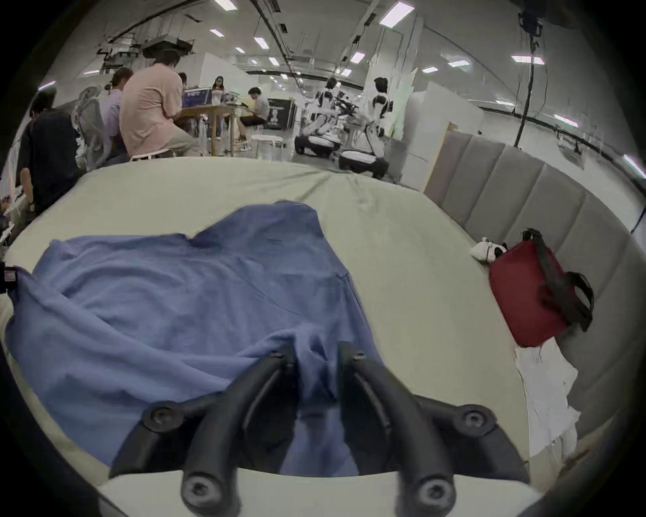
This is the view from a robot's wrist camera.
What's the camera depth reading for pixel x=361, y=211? 44.4 cm
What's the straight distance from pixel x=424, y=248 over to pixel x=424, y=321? 20.2 cm
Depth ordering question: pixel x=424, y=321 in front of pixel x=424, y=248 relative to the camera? yes
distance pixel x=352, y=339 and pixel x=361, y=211 33.0 cm
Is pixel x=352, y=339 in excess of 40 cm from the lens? no
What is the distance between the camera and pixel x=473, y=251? 41.0 cm
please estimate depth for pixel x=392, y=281 27.3 cm
